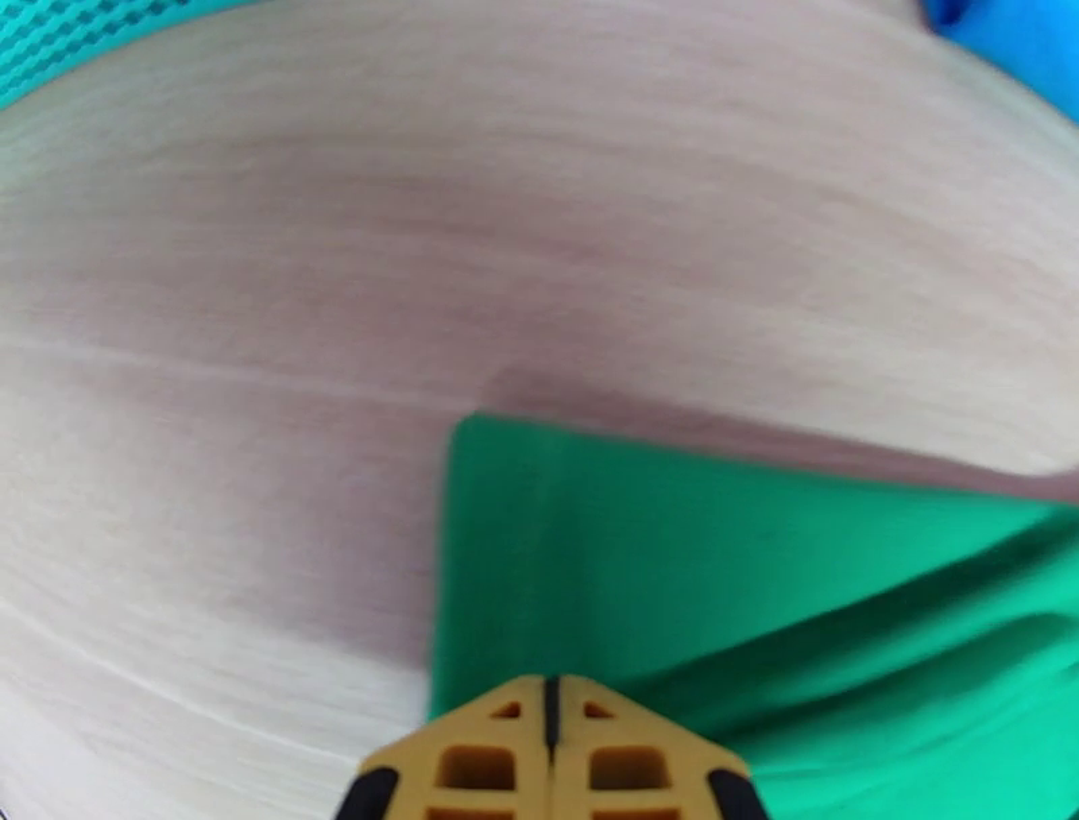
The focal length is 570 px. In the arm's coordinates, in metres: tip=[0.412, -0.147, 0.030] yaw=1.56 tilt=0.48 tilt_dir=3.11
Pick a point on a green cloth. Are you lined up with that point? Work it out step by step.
Green cloth: at (874, 638)
Going straight down, the gripper lands at: (556, 653)
Gap right in the picture ≈ 0.076 m
Gap up in the picture ≈ -0.003 m
Picture right, in the arm's axes = (cos(yaw), sin(yaw)) = (cos(1.56), sin(1.56)) = (0.011, 1.000)
Picture up, in the arm's axes = (-sin(yaw), cos(yaw)) = (-1.000, 0.011)
Move = gap right × picture right + gap up × picture up = 0.076 × (0.011, 1.000) + (-0.003) × (-1.000, 0.011) = (0.004, 0.076) m
New position = tip + move = (0.412, -0.147) + (0.004, 0.076) = (0.416, -0.071) m
Distance to move = √(0.004² + 0.076²) = 0.076 m
Lined up (within 0.02 m)? 0.076 ≥ 0.02, so no
